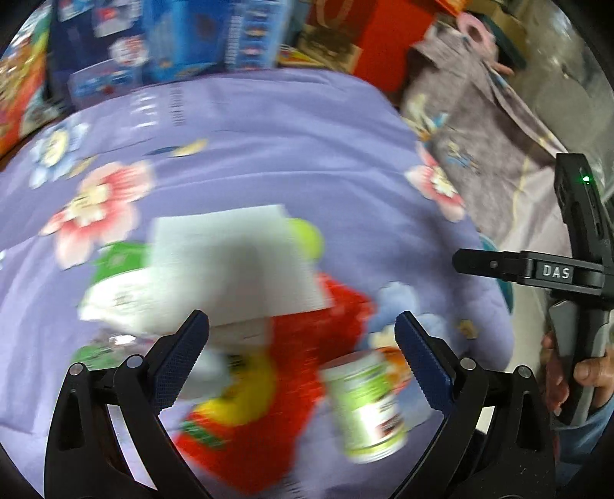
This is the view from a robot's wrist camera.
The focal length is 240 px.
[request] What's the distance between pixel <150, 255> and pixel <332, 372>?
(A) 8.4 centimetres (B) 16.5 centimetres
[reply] (B)
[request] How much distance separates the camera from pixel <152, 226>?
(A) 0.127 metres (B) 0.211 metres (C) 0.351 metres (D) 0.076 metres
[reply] (B)
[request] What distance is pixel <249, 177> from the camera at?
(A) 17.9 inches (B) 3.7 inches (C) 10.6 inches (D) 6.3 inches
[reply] (C)
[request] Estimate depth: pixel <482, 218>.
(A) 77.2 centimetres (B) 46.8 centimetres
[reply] (B)
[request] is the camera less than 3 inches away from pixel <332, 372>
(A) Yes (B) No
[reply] (B)
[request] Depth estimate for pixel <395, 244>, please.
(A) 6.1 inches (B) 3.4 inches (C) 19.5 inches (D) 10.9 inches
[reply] (D)
